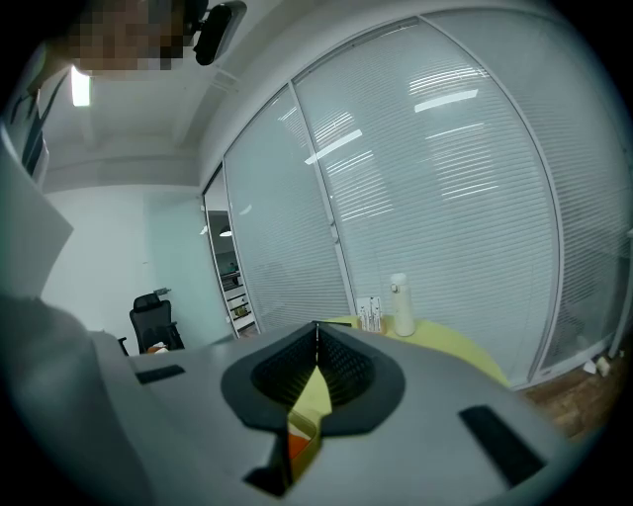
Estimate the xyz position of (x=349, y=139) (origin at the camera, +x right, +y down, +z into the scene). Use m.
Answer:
(0.145, -0.538, 0.626)

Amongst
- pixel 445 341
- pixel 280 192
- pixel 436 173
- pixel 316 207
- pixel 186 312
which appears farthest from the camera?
pixel 186 312

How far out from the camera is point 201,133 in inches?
58.66

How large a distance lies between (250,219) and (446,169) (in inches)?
46.77

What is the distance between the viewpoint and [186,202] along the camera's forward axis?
1.404 m

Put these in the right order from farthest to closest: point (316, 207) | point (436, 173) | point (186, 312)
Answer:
point (186, 312) → point (316, 207) → point (436, 173)

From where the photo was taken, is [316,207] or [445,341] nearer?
[445,341]

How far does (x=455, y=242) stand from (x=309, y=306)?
2.728 ft

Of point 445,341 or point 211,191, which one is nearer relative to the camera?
point 445,341

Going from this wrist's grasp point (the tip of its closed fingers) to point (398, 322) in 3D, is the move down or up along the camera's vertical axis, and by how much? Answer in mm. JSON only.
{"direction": "down", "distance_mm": 181}

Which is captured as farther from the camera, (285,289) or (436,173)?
(285,289)

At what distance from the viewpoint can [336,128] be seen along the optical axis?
25.41 inches

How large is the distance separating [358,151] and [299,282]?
2.568 feet

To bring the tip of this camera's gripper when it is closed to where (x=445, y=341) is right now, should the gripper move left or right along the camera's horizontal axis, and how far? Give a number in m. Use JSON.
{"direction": "right", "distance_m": 0.364}

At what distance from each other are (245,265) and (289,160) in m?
0.861

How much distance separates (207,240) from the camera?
1533 millimetres

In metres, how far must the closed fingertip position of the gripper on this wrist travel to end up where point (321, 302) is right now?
0.784

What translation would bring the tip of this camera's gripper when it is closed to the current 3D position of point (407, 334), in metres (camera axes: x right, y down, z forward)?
(0.290, 0.218, 0.297)

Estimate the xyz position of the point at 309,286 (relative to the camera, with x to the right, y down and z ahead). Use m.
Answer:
(-0.064, 0.214, 0.873)

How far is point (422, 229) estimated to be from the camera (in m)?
0.539

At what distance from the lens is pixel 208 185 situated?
1436 millimetres

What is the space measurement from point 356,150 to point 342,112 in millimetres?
253

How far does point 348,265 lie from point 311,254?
0.725 ft

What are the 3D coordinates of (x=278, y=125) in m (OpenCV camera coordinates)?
(-0.280, -0.847, 0.820)

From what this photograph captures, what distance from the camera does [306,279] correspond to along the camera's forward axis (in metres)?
0.875

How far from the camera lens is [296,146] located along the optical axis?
78.2 cm

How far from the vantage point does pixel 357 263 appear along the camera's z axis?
0.713 metres
